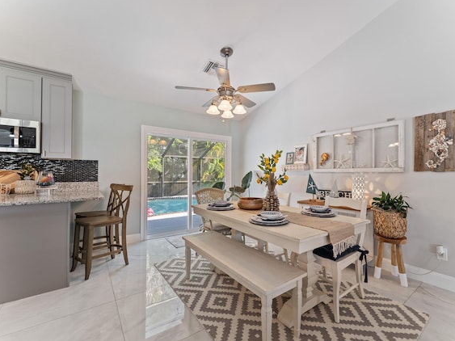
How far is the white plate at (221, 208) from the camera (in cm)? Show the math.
Endpoints: (206, 208), (234, 207)
Real size ≈ 31.7 cm
Apparent size = sqrt((234 - 206)^2 + (208 - 207)^2) = 28 px
Focal length ≈ 210 px
Depth = focal length * real size / apparent size = 210 * 31.7 / 28 = 237.8 cm
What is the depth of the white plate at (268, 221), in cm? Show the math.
Endpoints: (249, 220), (288, 222)
Real size ≈ 32.7 cm
Apparent size = sqrt((288 - 249)^2 + (222 - 220)^2) = 39 px
Depth = focal length * real size / apparent size = 210 * 32.7 / 39 = 176.1 cm
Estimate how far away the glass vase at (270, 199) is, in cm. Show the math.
Endpoints: (271, 191), (271, 211)
Real size ≈ 21.4 cm
Apparent size = 211 - 191 = 20 px
Depth = focal length * real size / apparent size = 210 * 21.4 / 20 = 224.7 cm
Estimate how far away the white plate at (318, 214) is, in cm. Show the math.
Endpoints: (301, 213), (335, 214)
Real size ≈ 33.5 cm
Apparent size = sqrt((335 - 301)^2 + (214 - 213)^2) = 34 px
Depth = focal length * real size / apparent size = 210 * 33.5 / 34 = 206.9 cm
